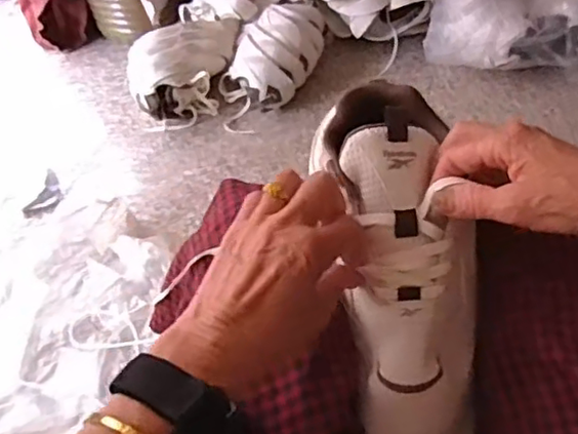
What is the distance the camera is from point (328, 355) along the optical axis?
41.4 cm

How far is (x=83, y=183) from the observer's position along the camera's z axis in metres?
1.181

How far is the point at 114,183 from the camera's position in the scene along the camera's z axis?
1.161 meters

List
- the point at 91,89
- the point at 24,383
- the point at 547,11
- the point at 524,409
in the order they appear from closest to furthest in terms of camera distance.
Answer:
the point at 524,409
the point at 24,383
the point at 547,11
the point at 91,89

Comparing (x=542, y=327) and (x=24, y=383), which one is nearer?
(x=542, y=327)

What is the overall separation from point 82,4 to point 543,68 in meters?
1.007

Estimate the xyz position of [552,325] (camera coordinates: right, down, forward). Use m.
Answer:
(0.177, 0.073, 0.403)

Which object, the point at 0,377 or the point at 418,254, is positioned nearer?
the point at 418,254

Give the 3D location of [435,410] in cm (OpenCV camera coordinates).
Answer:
(9.8, 13.0, 41.5)

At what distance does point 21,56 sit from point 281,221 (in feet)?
4.436

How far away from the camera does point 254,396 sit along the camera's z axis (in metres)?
0.406

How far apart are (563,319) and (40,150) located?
1122mm

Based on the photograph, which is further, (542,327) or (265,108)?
(265,108)

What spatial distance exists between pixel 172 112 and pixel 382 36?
0.458 m

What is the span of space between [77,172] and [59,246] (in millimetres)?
185

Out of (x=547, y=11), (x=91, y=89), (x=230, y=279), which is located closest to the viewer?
(x=230, y=279)

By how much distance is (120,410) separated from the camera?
12.57 inches

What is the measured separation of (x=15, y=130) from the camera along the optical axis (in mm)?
1355

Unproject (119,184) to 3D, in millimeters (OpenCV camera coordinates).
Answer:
(-291, -59, 1156)

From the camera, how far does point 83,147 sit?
1264 mm

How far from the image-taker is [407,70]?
1.291m

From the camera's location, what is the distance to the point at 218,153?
1.195 m

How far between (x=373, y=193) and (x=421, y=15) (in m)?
0.946
